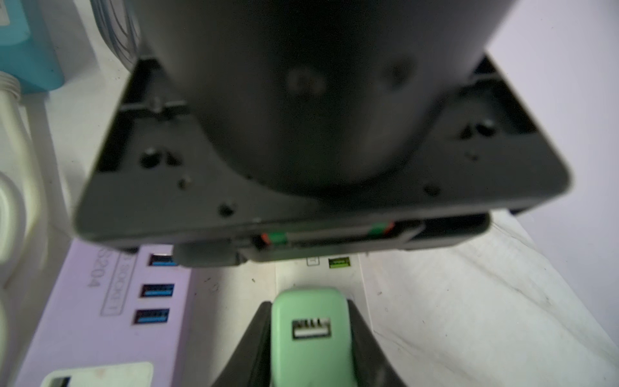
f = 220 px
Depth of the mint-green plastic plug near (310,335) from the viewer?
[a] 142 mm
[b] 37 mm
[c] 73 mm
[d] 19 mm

[c] 73 mm

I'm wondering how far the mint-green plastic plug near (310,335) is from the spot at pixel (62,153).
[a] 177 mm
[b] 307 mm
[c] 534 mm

[a] 177 mm

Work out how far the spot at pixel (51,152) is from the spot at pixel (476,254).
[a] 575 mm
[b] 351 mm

[b] 351 mm

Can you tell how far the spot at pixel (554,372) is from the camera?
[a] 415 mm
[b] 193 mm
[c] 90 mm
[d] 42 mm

[b] 193 mm

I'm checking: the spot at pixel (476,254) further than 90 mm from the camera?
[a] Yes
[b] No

[a] Yes

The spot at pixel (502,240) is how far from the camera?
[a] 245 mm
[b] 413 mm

[a] 245 mm

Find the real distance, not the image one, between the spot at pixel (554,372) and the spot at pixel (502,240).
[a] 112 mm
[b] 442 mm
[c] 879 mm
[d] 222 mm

[a] 112 mm

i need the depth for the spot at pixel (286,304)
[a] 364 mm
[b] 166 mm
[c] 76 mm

[c] 76 mm

